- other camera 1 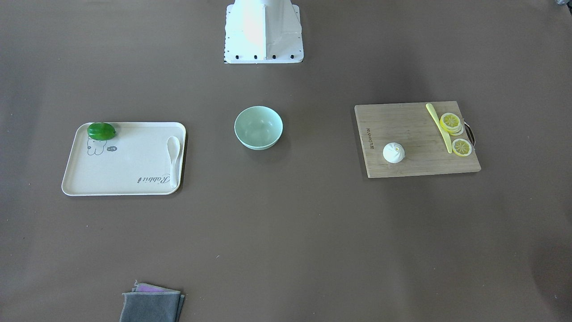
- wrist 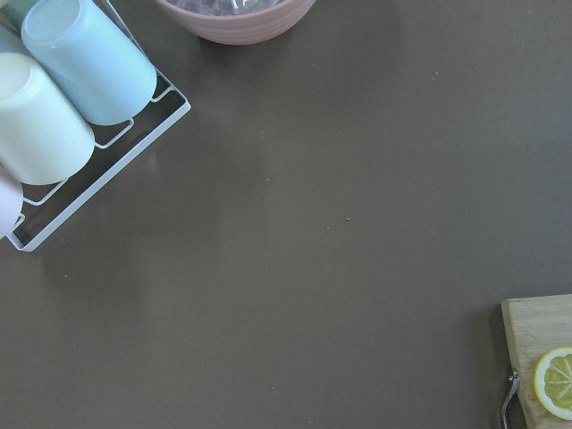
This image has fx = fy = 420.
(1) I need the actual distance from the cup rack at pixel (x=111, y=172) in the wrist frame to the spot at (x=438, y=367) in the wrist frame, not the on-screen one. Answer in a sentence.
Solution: Measured in 3D, the distance from the cup rack at pixel (x=111, y=172) in the wrist frame to the spot at (x=438, y=367) in the wrist frame is 36.0 centimetres.
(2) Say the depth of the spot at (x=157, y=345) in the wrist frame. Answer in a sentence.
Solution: The spot at (x=157, y=345) in the wrist frame sits 38.5 centimetres from the camera.
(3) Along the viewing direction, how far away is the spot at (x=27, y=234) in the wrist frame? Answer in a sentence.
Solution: The photo places the spot at (x=27, y=234) in the wrist frame at a depth of 40.3 centimetres.
